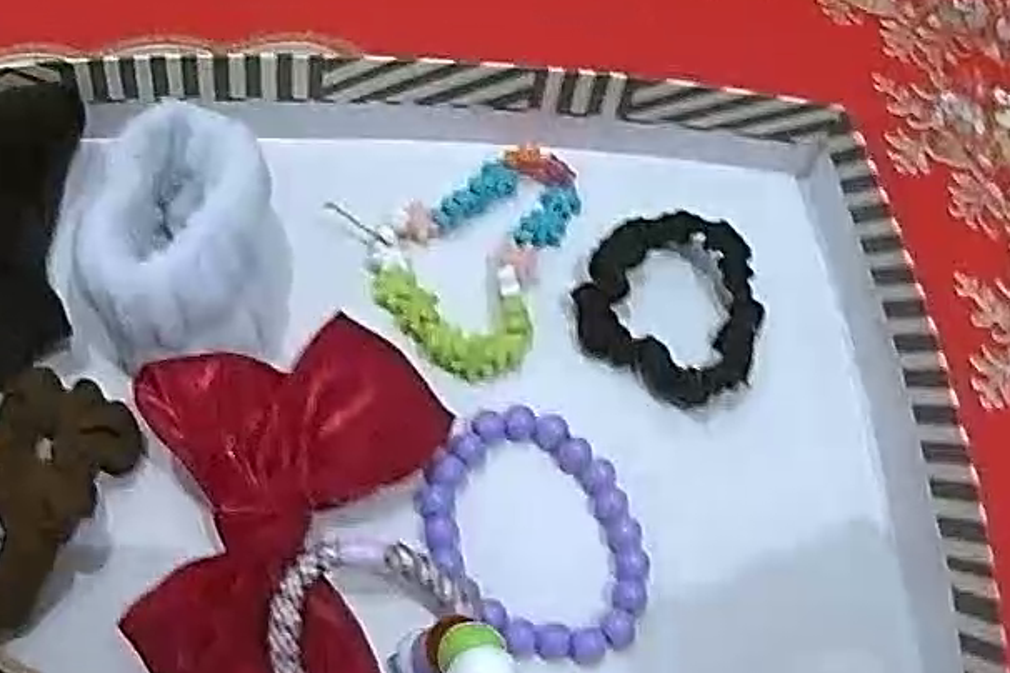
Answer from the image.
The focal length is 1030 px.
The red bow is fixed in place; which horizontal direction should the black scrunchie at [720, 252] be shifted to reach it?
Answer:
Left.
Would a person carrying the brown scrunchie at [54, 440] over to the red bow have to move it toward the right or the left side of the photo?
Answer:
Right.
Does the width of the black scrunchie at [720, 252] fall short of 2 cm?
Answer:
Nope.
